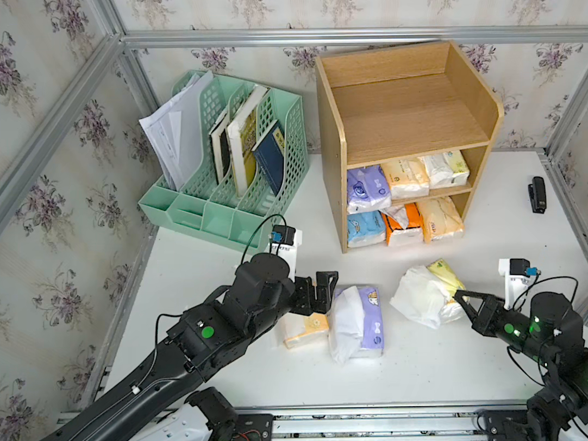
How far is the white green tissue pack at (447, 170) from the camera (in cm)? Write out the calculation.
Actual size ≈ 9.9 cm
Opposite edges: (426, 174), (468, 166)
Size in the image = √((468 − 426)² + (174 − 166)²) = 43 px
Focal length ≈ 400 px
Distance = focal length × actual size / size in the image = 400 × 9.9 / 43 = 92.1 cm
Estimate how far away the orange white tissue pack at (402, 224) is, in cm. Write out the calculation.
Actual size ≈ 10.4 cm
Opposite edges: (381, 224), (424, 224)
Size in the image = 424 − 381 = 43 px
Distance = focal length × actual size / size in the image = 400 × 10.4 / 43 = 96.7 cm
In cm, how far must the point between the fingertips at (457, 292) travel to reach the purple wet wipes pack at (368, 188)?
27.7
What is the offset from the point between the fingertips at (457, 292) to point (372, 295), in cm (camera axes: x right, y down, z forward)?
-16.2, 3.1, 9.6
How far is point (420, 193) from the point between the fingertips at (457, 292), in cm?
22.6
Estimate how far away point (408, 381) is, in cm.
82.2
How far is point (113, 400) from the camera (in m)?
0.448
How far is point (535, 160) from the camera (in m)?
1.218
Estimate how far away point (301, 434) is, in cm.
76.5
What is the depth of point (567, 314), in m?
0.578
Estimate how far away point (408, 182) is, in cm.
87.3
